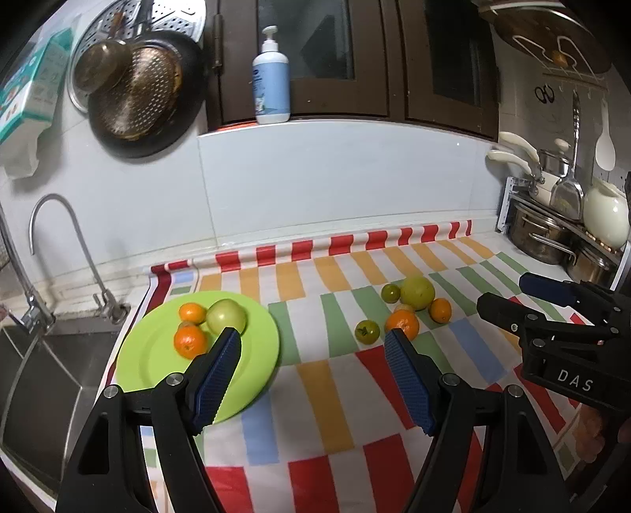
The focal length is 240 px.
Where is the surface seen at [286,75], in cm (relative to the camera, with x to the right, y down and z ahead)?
(-4.3, -31.8, 30.6)

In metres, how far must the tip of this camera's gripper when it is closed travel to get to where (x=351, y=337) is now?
0.172

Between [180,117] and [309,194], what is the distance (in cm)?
25.8

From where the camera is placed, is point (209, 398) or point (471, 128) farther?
point (471, 128)

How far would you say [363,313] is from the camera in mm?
324

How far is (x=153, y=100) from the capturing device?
230mm

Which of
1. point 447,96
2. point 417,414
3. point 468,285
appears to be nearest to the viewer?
point 417,414

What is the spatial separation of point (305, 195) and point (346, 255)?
13.6cm

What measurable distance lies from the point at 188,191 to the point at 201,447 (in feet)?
1.224

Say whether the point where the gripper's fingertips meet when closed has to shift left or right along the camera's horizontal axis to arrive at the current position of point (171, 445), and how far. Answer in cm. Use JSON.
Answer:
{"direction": "left", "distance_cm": 3.7}

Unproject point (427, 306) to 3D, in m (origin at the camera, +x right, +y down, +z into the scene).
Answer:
(0.157, 0.053, 0.303)

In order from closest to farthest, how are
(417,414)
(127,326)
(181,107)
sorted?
(417,414)
(181,107)
(127,326)

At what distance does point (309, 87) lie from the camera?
0.368 metres

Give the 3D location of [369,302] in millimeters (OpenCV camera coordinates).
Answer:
(82, 50, 340)

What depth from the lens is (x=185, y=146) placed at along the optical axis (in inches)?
12.55

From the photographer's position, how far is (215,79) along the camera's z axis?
0.315 meters

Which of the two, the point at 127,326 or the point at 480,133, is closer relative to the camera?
the point at 127,326

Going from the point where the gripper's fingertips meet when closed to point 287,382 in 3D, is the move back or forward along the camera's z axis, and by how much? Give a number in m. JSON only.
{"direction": "forward", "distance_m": 0.106}

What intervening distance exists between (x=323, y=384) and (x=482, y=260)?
416mm

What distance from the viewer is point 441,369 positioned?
23.1 centimetres

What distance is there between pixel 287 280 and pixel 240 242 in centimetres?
11.9

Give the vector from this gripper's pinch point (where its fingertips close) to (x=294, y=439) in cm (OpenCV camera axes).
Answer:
(-1.6, 12.1, 5.0)

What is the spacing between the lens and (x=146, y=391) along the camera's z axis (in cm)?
6.6

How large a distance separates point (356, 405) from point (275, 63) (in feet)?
1.573

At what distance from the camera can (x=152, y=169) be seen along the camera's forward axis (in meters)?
0.320

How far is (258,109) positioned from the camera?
0.332 metres

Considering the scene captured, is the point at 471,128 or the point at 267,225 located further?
the point at 471,128
